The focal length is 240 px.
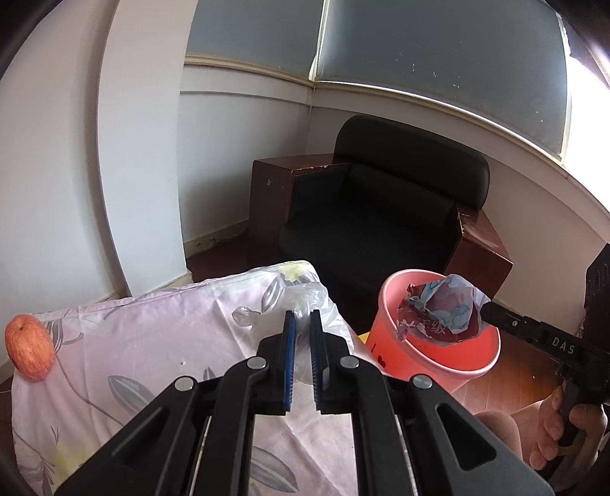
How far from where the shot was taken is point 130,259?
0.665m

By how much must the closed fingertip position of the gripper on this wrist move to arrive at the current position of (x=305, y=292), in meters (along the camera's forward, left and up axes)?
(0.010, -0.002, 0.014)

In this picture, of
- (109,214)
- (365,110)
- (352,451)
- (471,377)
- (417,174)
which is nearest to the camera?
(352,451)

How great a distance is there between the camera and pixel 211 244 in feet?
4.015

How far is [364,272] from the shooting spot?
0.679 metres

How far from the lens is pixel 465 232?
0.529 metres

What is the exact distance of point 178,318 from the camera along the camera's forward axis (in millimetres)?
267

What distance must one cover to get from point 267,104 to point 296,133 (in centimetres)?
33.3

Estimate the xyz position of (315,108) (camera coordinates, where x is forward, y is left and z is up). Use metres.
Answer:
(1.330, -0.080, 0.993)

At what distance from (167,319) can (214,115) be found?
3.253 feet

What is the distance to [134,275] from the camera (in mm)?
700

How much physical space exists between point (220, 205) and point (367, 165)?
0.793 meters

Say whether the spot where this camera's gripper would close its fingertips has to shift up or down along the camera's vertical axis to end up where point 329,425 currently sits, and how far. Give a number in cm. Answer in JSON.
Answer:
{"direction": "down", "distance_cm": 13.2}

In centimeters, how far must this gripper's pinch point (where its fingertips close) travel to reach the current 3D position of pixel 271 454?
15.1

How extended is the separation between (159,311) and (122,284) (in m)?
0.756

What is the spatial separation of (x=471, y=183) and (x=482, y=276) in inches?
22.74

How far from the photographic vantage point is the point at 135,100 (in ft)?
1.388

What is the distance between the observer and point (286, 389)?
0.222ft

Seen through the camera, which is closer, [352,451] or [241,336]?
[352,451]

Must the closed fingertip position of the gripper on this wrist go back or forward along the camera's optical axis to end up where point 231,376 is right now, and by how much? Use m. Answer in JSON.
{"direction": "back", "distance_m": 0.064}

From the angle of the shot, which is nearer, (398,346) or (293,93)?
(398,346)

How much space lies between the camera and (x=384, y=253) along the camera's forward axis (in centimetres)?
75.0

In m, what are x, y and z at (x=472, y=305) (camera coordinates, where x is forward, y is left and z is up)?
(0.170, -0.153, -0.042)

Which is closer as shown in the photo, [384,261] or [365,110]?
[384,261]

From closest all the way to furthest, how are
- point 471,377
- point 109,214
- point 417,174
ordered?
point 471,377
point 109,214
point 417,174

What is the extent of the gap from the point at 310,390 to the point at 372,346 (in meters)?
0.141

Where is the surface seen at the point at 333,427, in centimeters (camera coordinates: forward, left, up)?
(19.1, -3.0, -16.9)
